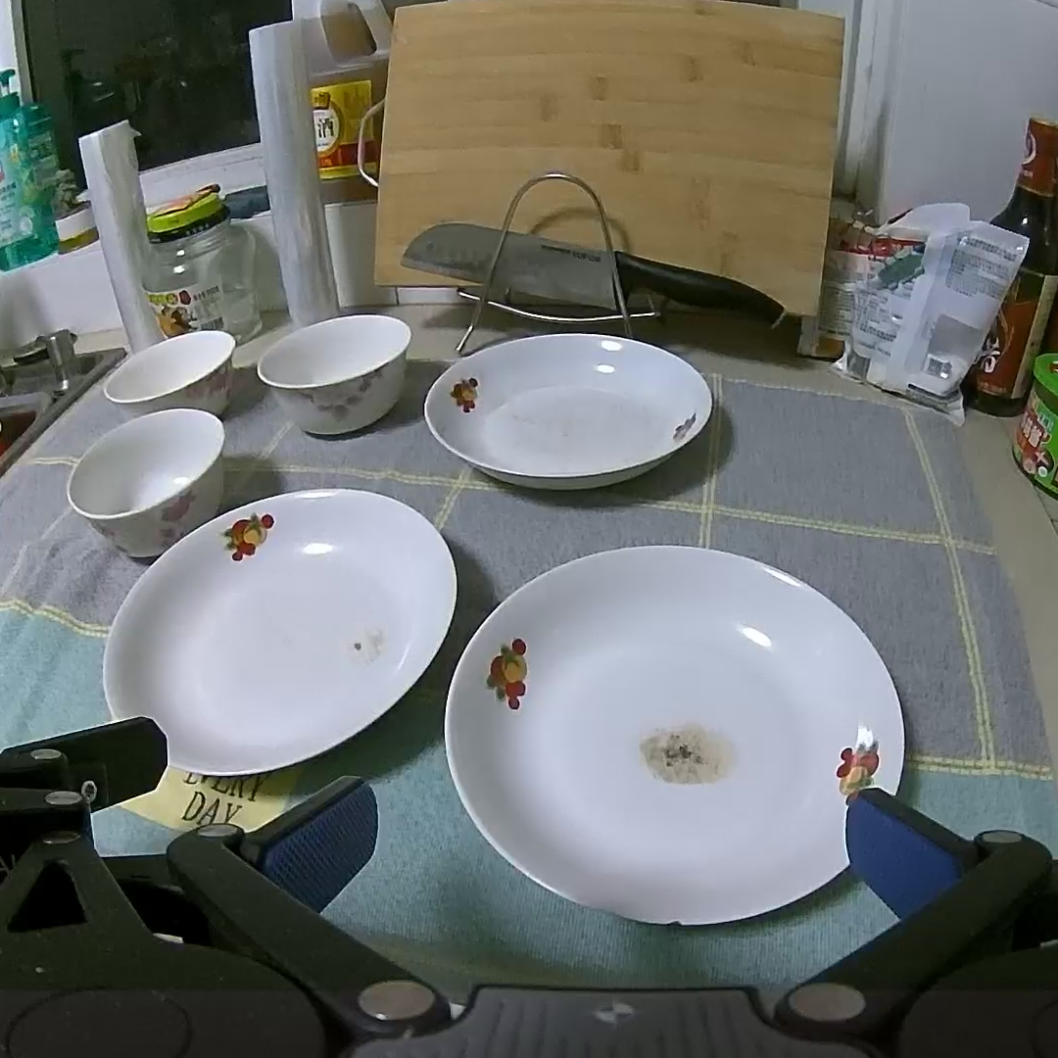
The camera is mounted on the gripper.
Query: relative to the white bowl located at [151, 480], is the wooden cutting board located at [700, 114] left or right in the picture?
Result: right
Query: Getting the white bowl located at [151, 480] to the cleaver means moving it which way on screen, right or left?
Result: right
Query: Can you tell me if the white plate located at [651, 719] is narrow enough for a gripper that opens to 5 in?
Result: No
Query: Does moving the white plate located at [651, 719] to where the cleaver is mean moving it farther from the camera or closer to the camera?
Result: farther
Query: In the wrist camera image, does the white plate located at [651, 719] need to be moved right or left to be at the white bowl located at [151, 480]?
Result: left
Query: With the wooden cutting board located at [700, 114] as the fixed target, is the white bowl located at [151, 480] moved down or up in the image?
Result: up
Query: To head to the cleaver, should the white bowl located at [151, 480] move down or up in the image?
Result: up
